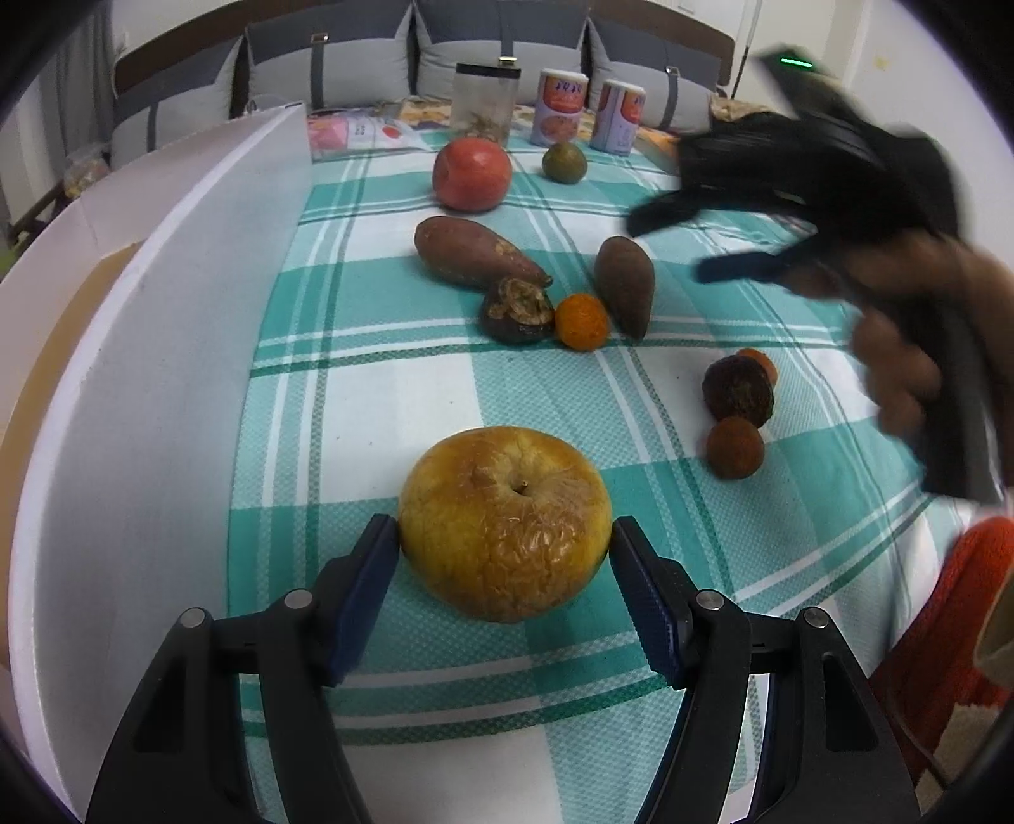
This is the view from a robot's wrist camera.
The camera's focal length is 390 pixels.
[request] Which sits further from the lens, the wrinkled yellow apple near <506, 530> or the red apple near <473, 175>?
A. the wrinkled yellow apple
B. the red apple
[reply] B.
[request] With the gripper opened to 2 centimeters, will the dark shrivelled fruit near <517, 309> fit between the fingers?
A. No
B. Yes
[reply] A.
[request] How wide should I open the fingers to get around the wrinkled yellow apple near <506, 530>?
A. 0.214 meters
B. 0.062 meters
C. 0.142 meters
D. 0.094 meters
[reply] B.
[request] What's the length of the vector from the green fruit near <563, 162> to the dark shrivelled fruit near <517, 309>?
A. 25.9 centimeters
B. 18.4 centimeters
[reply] A.
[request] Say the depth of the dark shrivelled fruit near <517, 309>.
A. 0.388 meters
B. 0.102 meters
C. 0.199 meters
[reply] C.
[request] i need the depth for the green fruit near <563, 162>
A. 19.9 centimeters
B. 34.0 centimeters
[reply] B.
